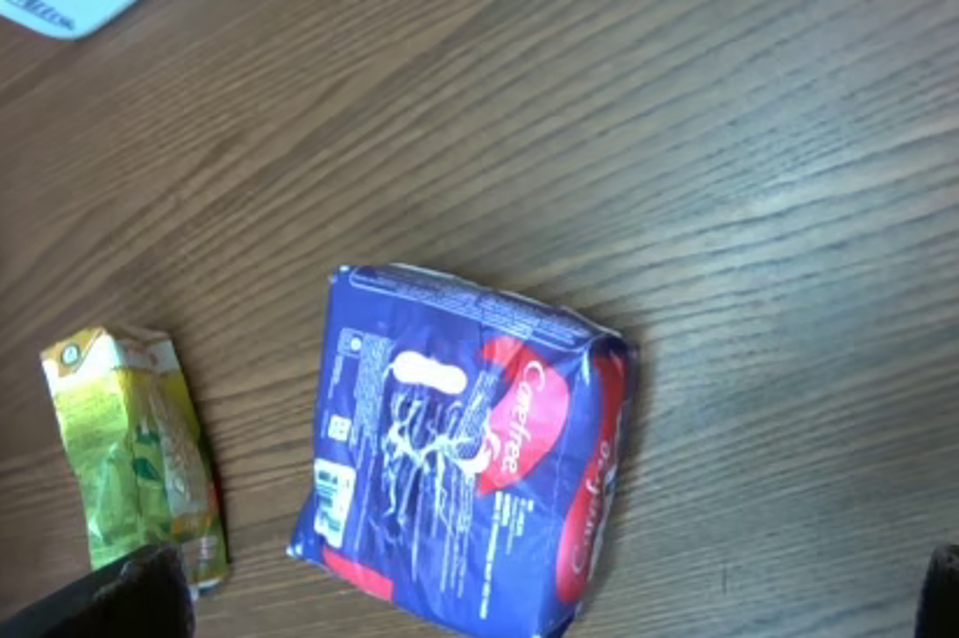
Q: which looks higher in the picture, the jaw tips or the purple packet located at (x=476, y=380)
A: The purple packet located at (x=476, y=380).
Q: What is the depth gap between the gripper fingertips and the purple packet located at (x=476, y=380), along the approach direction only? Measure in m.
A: Around 0.168 meters.
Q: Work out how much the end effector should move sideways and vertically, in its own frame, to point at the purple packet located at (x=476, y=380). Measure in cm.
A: Left by 2.8 centimeters, down by 6.7 centimeters.
